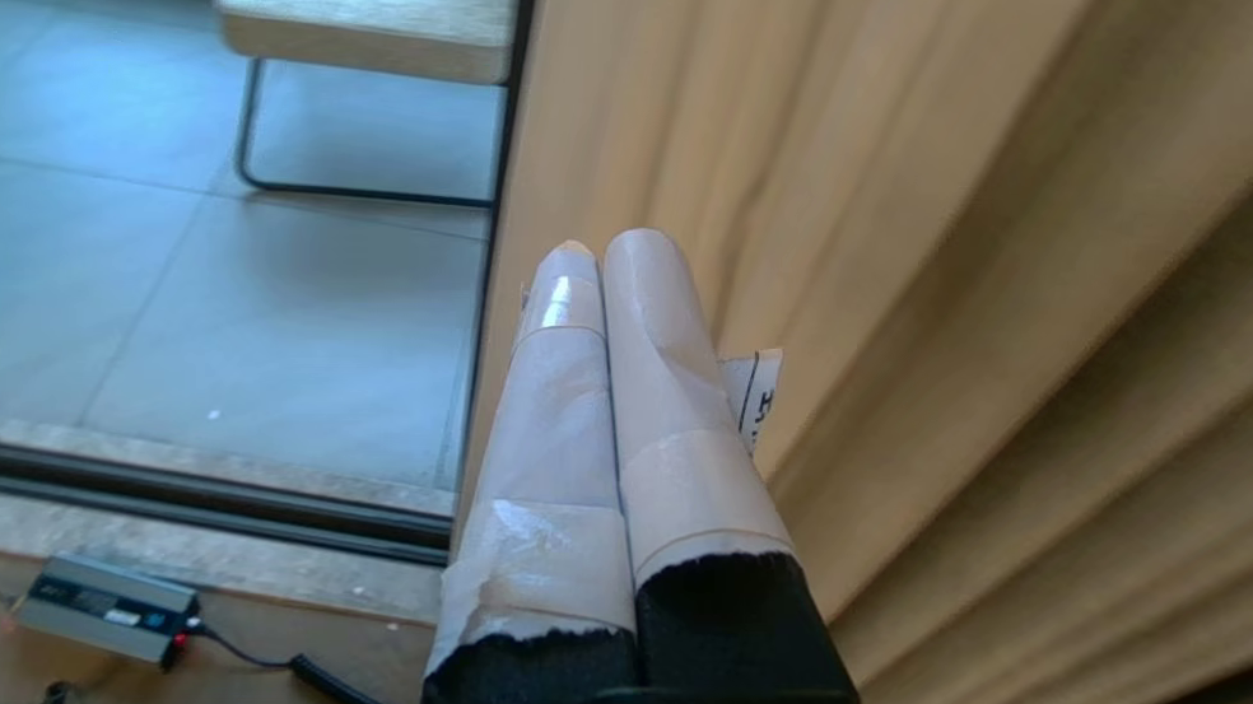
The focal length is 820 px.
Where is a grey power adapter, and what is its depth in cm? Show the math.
Location: (105, 607)
Edge pixels: (32, 584), (195, 635)
Size in pixels = √((195 - 32)² + (635 - 584)²) = 171 px
True size ≈ 23.5 cm
Depth = focal length × true size / size in pixels = 820 × 23.5 / 171 = 112.7 cm
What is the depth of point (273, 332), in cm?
156.0
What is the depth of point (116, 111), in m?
1.87
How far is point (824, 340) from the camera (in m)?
0.38
